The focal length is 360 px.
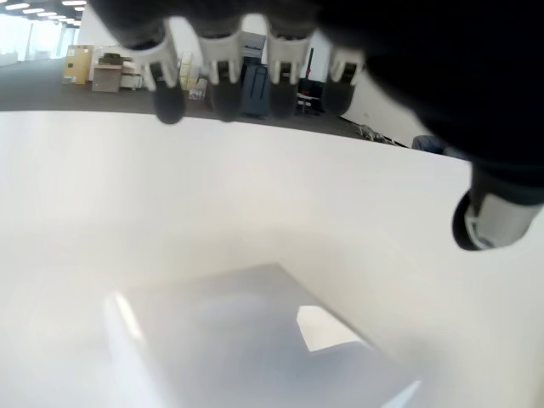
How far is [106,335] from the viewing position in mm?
105

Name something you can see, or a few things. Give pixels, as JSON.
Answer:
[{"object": "charger", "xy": [254, 339]}]
